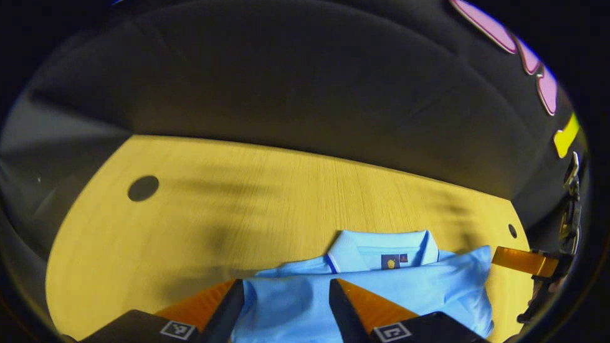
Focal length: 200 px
Input: what depth is the spot at (x=338, y=148) at
A) 58.9 centimeters B) 112.8 centimeters C) 30.8 centimeters
Output: C) 30.8 centimeters
Input: How far from the camera would you say the spot at (x=433, y=70) is?
A) 8.5 centimeters B) 16.0 centimeters
Output: B) 16.0 centimeters
Input: Is the spot at (x=368, y=61) further back in the scene than the spot at (x=184, y=169)?
A) No B) Yes
Output: A) No
